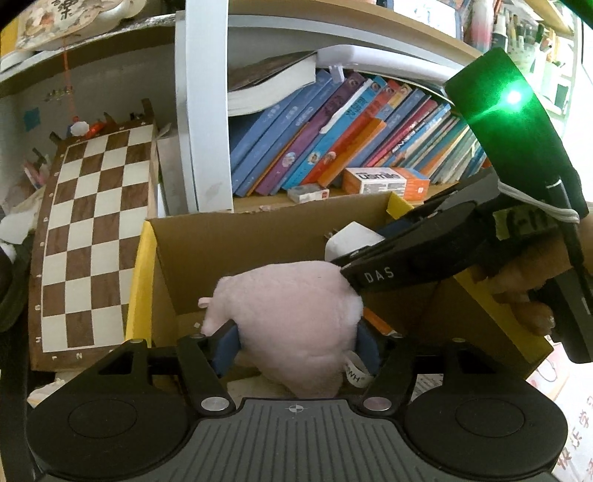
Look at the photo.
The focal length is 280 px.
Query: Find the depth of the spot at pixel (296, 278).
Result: About 0.142 m.
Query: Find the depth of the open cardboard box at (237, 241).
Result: About 0.239 m.
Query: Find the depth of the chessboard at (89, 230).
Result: About 0.213 m.
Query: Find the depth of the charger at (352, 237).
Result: About 0.228 m.
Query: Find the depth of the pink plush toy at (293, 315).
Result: About 0.131 m.
